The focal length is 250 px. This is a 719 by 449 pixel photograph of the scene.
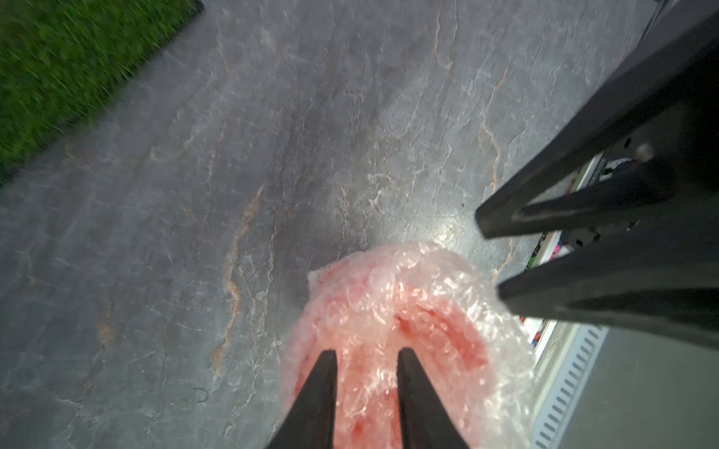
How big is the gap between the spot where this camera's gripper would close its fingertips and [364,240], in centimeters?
17.6

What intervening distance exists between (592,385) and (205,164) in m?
0.504

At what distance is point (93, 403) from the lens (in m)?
0.225

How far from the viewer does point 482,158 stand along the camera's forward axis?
294 mm

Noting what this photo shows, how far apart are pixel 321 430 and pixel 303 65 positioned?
0.288 m

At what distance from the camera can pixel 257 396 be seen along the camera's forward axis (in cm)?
24.7

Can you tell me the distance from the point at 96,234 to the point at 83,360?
106mm

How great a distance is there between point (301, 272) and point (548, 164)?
22.5 centimetres

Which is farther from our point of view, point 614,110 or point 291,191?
point 291,191

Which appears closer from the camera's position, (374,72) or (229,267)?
(229,267)

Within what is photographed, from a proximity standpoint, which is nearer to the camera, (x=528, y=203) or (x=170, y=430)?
(x=528, y=203)

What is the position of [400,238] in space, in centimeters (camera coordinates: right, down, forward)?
(4.3, 1.8, 27.4)

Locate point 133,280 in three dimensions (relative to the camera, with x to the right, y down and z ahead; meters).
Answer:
(-0.210, 0.051, 0.233)

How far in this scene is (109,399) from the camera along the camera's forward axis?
8.95 inches

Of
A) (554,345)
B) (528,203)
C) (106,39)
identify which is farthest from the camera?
(554,345)

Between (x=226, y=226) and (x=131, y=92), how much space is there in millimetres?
146

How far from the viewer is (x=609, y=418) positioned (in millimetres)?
311

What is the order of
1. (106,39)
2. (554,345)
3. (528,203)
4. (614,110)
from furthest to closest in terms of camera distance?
(554,345) > (106,39) > (528,203) > (614,110)

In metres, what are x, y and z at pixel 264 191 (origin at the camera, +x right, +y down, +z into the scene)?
(-0.097, -0.028, 0.254)

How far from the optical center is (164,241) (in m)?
0.238

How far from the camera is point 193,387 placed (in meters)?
0.238

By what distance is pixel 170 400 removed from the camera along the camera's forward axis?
9.25 inches

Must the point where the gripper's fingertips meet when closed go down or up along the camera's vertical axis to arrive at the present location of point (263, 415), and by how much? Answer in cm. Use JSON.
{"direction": "down", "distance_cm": 12.9}

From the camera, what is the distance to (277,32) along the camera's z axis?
0.260 m

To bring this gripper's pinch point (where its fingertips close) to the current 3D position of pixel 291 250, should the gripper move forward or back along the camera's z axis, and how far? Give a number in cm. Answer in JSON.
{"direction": "forward", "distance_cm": 16.1}

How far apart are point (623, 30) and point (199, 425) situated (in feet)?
2.169

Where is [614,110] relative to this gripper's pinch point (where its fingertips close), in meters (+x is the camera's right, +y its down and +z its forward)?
(0.065, -0.077, -0.031)
